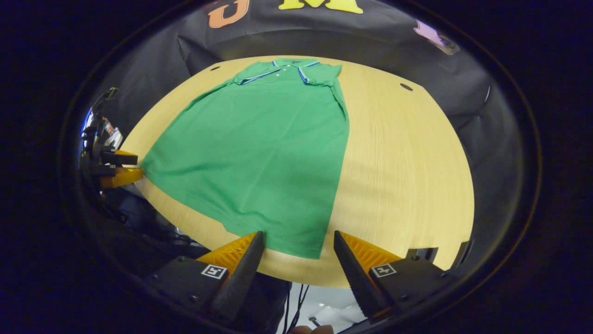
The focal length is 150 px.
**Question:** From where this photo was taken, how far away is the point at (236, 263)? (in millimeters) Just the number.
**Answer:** 80

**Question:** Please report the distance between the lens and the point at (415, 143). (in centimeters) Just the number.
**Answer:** 21.5

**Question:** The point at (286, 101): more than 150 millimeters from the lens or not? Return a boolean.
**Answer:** true

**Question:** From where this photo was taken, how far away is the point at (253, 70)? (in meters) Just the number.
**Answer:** 0.369

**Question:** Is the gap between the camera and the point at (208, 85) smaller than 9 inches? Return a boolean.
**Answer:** false

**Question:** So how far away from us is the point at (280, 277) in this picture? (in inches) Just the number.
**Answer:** 4.9

